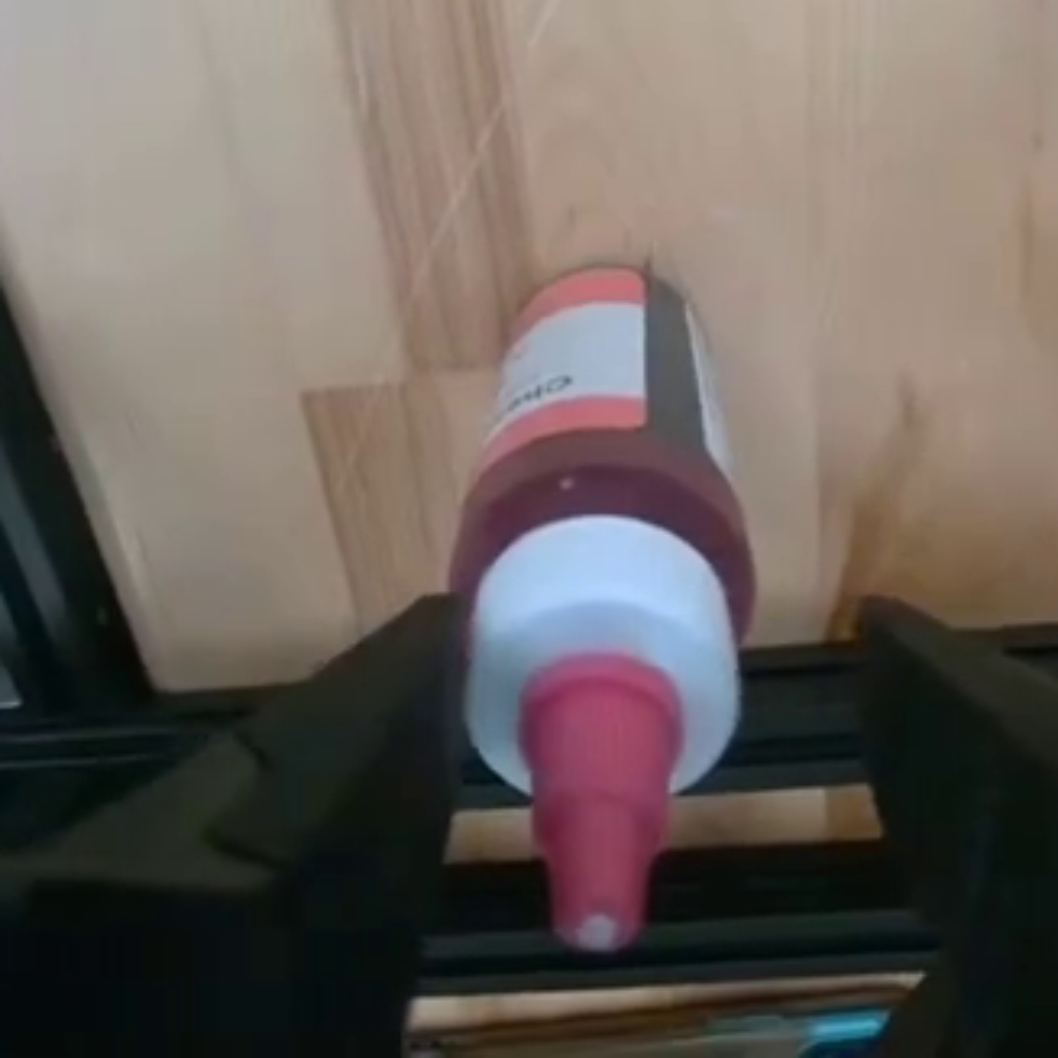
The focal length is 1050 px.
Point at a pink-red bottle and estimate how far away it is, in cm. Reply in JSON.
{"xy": [600, 554], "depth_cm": 10.1}
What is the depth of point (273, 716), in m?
0.076
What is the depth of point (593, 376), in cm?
13.3
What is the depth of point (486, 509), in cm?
11.3
